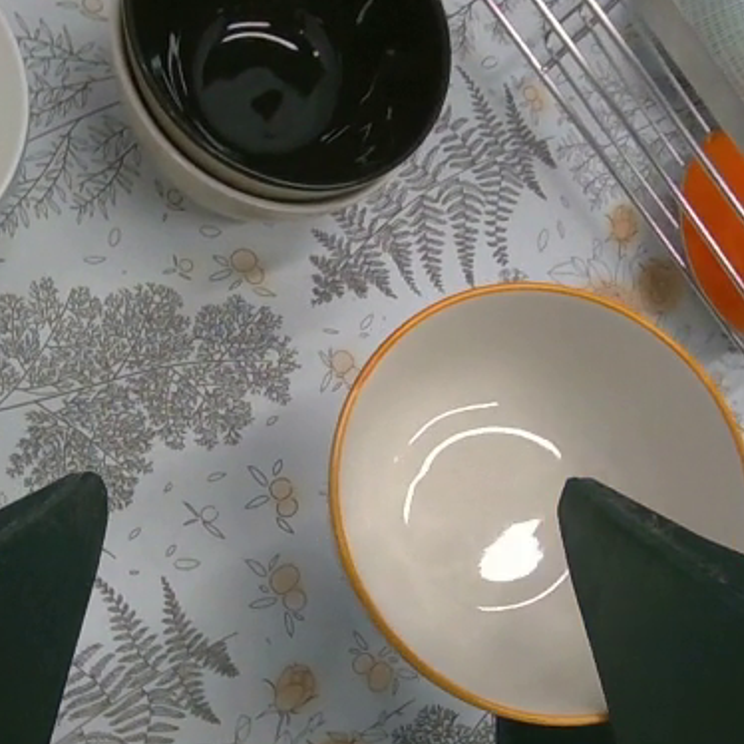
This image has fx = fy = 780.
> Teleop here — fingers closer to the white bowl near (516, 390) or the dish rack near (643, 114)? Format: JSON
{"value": "white bowl"}
